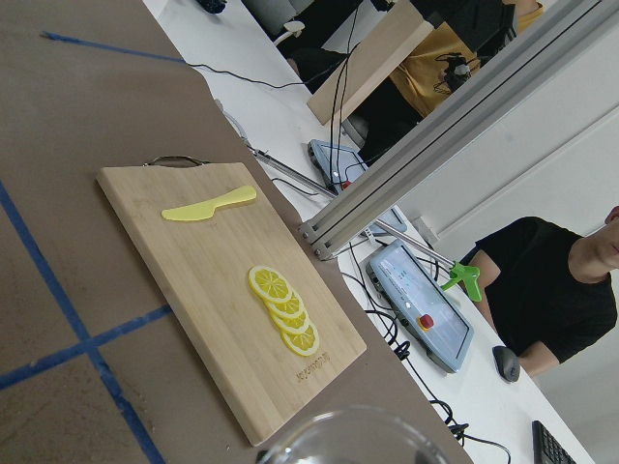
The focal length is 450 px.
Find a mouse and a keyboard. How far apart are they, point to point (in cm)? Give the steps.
Mouse: pixel (508, 366), depth ≈ 114.5 cm
Keyboard: pixel (548, 449), depth ≈ 103.2 cm
Gap in the image plane ≈ 16.6 cm
Depth gap = 114.5 - 103.2 = 11.3 cm
Distance = √(gap in the image plane² + depth gap²) = √(16.6² + 11.3²) = 20.1 cm
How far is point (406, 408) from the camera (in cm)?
62.0
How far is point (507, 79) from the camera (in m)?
0.515
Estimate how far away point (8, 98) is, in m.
0.475
